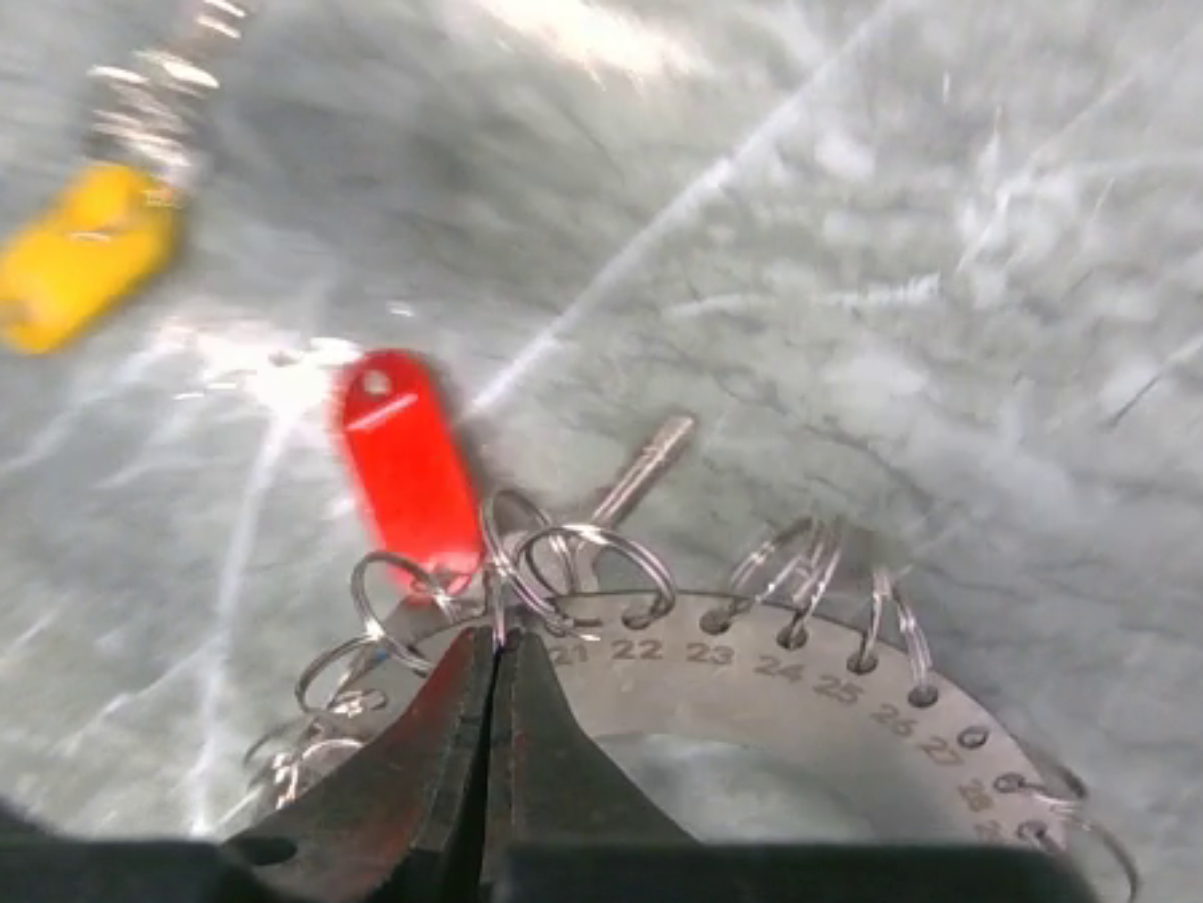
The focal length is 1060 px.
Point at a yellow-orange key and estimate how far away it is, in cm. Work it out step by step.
Position in the image: (100, 242)
Opposite edges: (43, 218), (120, 301)
Apparent size = √((120 - 43)² + (301 - 218)²) = 113 px
Real size ≈ 2.1 cm
Depth = focal length × real size / apparent size = 1060 × 2.1 / 113 = 19.7 cm
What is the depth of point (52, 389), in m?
0.219
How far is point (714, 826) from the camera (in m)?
0.209
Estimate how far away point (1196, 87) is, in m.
0.165
